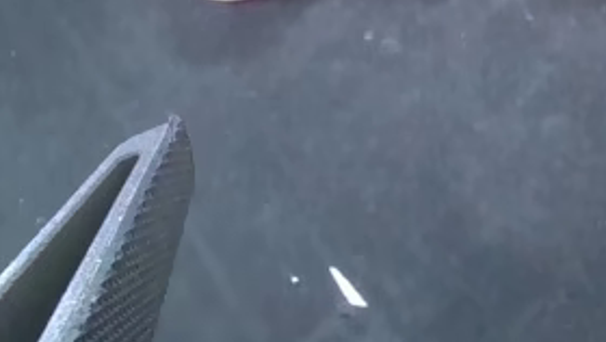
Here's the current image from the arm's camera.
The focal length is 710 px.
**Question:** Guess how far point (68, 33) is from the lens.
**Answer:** roughly 0.417 meters

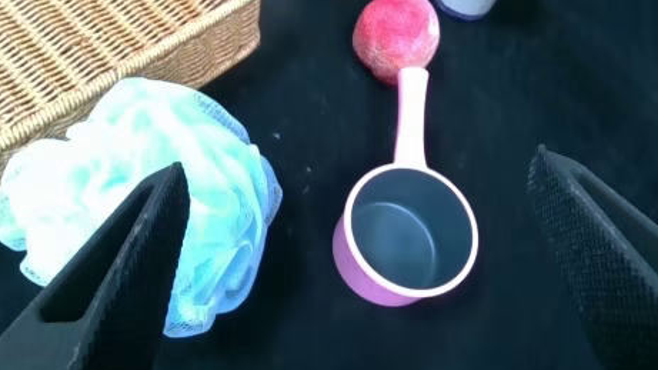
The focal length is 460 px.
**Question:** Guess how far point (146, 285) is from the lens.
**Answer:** roughly 0.096 meters

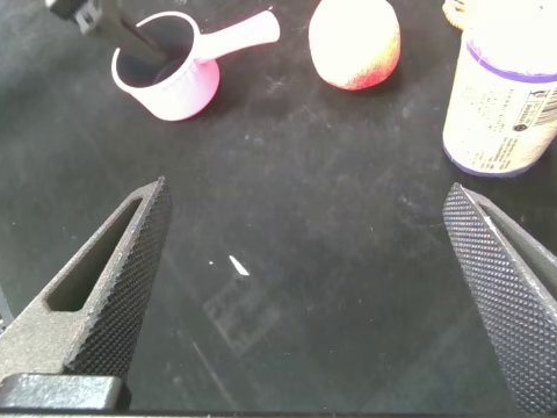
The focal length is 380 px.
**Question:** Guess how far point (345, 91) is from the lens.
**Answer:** roughly 0.324 meters

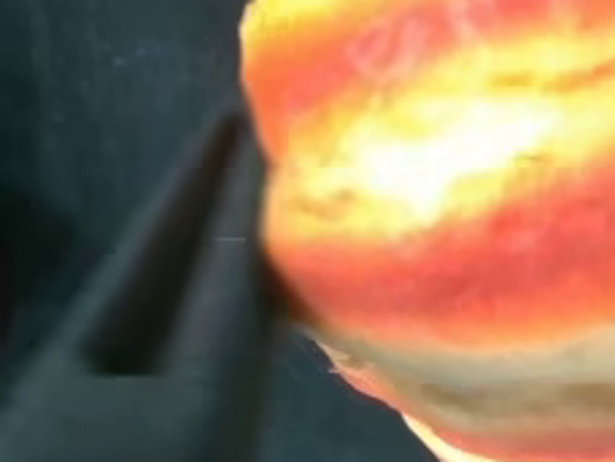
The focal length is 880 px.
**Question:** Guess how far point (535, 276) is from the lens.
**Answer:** roughly 0.082 meters

